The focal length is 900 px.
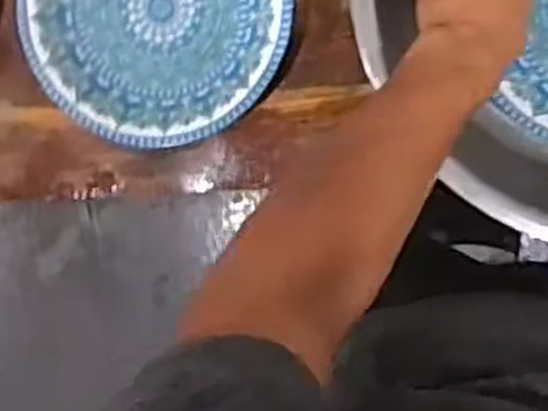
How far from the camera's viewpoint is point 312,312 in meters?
0.437

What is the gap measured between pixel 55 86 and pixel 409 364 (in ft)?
1.374

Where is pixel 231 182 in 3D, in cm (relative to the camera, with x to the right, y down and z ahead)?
(-3.8, -2.0, 78.7)

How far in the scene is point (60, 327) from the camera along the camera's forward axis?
182.4 cm

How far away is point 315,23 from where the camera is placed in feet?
2.511

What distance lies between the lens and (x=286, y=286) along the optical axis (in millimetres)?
426

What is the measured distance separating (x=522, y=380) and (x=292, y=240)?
0.148m

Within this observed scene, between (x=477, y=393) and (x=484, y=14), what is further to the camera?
(x=484, y=14)

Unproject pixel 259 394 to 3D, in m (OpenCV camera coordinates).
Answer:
(-0.006, 0.077, 0.365)

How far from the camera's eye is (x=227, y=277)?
42.2 cm

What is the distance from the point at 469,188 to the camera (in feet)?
2.036

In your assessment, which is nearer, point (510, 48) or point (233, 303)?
point (233, 303)

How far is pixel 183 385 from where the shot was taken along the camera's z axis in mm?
358

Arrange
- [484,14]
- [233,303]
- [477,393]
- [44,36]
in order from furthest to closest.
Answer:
[44,36] > [484,14] > [477,393] > [233,303]

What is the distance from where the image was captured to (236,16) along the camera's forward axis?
2.477ft

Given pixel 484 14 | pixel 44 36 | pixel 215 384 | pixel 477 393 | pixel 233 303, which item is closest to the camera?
pixel 215 384

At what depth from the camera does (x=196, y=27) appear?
764mm

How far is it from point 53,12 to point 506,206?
413 millimetres

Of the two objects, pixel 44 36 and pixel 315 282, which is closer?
pixel 315 282

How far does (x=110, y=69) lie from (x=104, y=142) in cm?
6.4

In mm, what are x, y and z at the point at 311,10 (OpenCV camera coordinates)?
(32, -167, 763)

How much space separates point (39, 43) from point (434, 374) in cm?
46.0

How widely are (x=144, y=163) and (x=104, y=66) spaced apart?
0.301 feet
